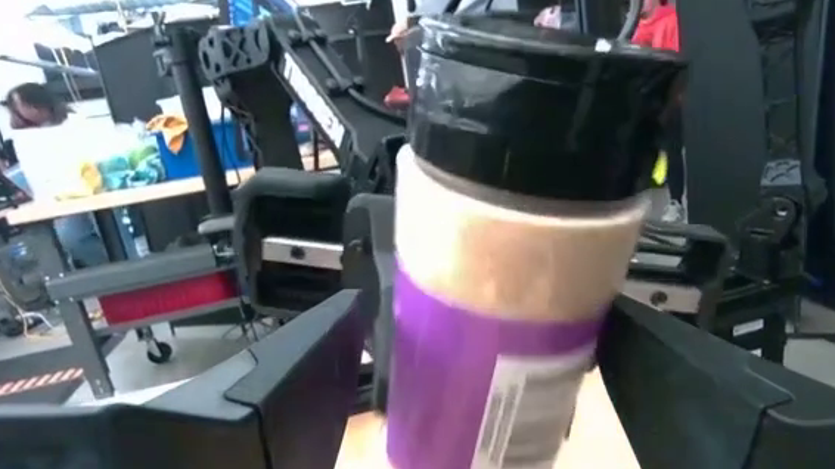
To face the jar located at [509, 304] head-on, the hand should translate 0.3 cm right and 1.8 cm up.
The depth at the jar located at [509, 304] is 7.7 cm.
